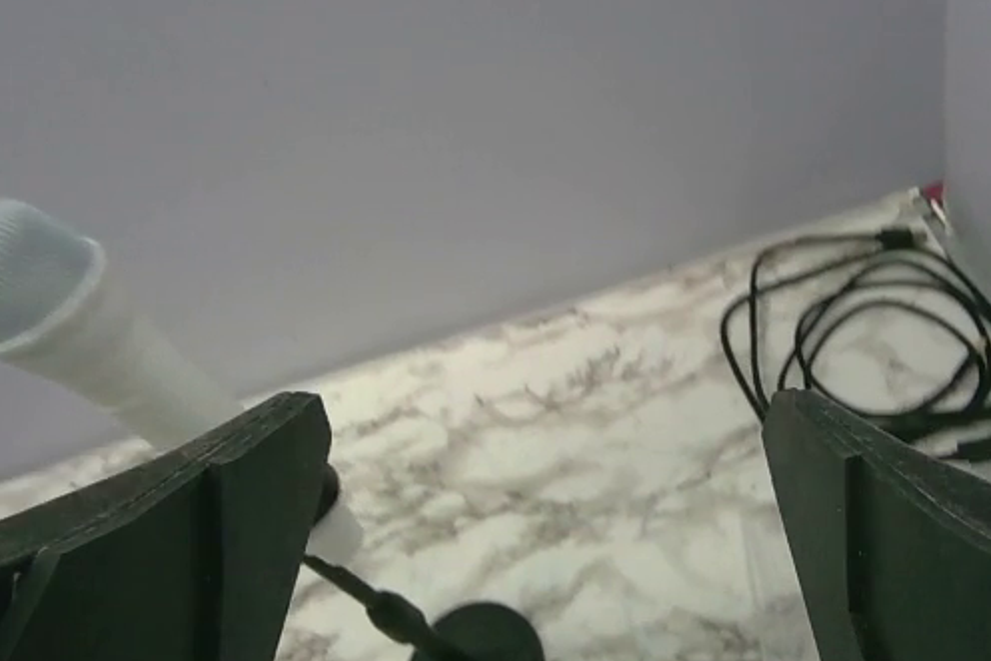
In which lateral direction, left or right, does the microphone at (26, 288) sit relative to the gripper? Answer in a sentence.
The microphone at (26, 288) lies to the gripper's left.
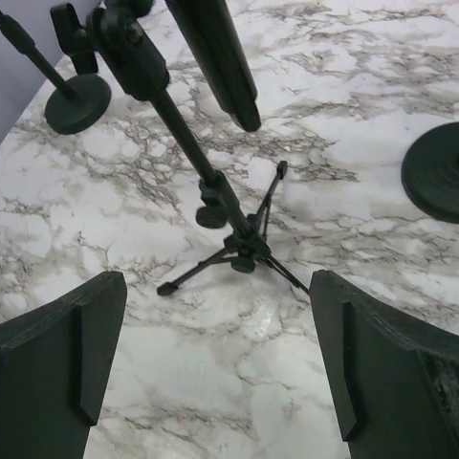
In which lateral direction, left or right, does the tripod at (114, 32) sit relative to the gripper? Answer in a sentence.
The tripod at (114, 32) lies to the gripper's left.
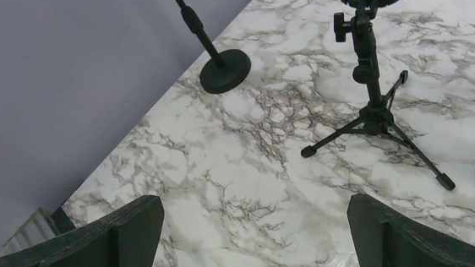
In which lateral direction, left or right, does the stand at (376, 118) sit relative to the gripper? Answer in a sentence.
The stand at (376, 118) lies to the gripper's right.
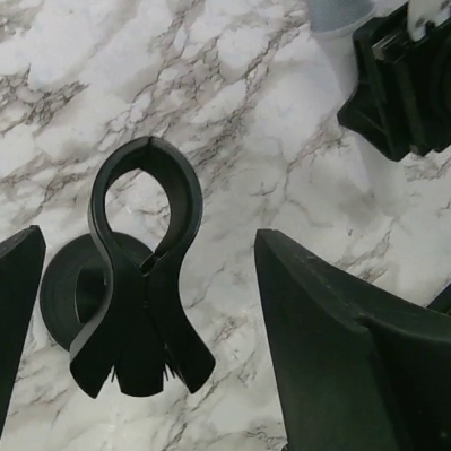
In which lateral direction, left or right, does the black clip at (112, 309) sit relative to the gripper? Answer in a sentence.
The black clip at (112, 309) lies to the gripper's left.
